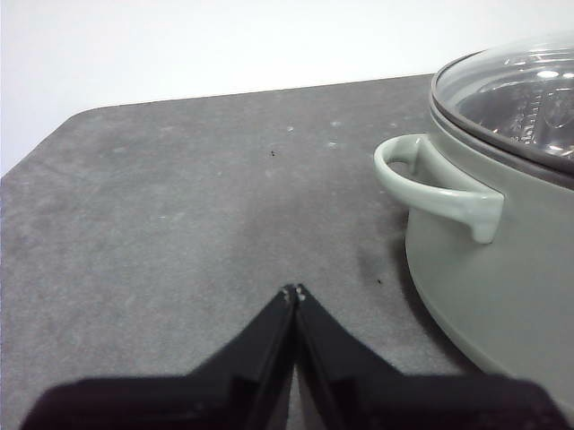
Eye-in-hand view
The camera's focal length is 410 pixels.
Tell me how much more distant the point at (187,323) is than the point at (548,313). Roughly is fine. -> About 5 inches
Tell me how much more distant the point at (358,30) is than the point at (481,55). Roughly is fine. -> About 17 inches
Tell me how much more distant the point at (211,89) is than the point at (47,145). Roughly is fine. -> About 6 inches
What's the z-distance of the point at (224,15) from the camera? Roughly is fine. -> About 28 inches
